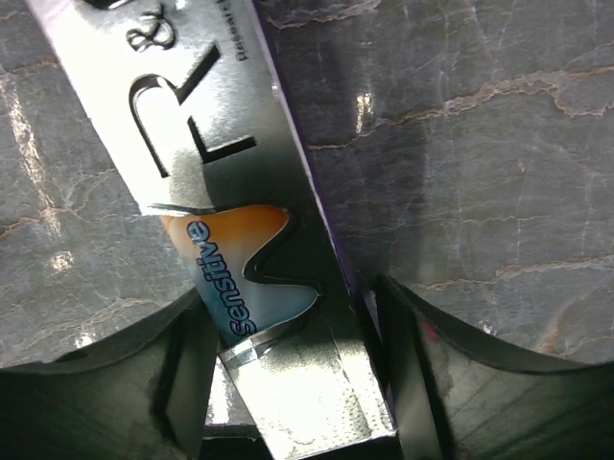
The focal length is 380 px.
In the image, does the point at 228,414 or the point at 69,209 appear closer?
the point at 69,209

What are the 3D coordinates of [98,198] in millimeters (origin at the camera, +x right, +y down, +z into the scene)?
(-78, -12, 140)

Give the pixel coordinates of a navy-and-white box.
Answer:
[192, 125]

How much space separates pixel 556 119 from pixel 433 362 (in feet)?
0.32

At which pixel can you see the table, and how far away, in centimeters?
(499, 144), 13.0 centimeters

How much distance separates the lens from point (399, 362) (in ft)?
0.37

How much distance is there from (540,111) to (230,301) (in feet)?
0.39

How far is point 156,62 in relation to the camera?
0.283 feet

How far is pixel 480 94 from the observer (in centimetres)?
12.4

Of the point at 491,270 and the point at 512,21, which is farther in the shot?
the point at 491,270

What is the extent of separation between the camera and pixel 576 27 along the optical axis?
4.56 inches

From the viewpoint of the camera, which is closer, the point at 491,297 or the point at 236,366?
the point at 236,366

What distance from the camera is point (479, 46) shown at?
0.387 ft

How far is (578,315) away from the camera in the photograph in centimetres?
15.8

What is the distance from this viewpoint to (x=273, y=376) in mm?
121

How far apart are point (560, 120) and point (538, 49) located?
25 mm

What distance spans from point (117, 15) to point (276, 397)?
0.12 meters

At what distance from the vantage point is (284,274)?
108mm

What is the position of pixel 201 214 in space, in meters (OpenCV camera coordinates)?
(-0.028, -0.004, 0.101)
